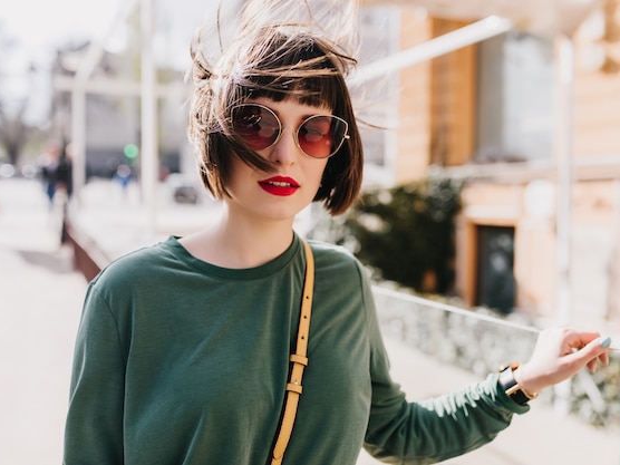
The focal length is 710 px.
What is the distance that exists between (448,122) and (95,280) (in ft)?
32.4

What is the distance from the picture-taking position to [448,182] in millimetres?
10198

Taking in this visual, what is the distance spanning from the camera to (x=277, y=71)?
4.28 ft

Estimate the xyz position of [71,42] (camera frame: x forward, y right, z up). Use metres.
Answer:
(43.63, -14.54, 11.58)

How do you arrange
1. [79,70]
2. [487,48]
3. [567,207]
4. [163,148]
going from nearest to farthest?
1. [567,207]
2. [487,48]
3. [79,70]
4. [163,148]

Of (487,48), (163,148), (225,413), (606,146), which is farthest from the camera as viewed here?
(163,148)

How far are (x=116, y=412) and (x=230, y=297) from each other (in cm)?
28

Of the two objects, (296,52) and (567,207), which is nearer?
(296,52)

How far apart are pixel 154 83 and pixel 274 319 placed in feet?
19.7

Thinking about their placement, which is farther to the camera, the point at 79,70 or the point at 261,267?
the point at 79,70

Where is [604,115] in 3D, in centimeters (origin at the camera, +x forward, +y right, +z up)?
(781, 322, 128)

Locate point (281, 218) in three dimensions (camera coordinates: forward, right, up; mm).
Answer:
(1376, -55, 28)

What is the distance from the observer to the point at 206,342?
4.09 ft

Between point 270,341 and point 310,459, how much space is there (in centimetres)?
23

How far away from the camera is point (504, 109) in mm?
9910

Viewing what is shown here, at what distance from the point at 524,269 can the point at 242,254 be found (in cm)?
819

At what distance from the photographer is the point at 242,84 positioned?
4.34 ft

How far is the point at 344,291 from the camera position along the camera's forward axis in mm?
1457

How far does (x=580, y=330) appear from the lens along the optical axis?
1.45 m

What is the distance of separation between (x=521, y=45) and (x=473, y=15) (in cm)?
375

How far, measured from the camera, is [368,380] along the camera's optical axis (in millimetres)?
1451

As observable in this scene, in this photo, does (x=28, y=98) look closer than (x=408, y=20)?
No

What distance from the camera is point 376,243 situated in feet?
31.4
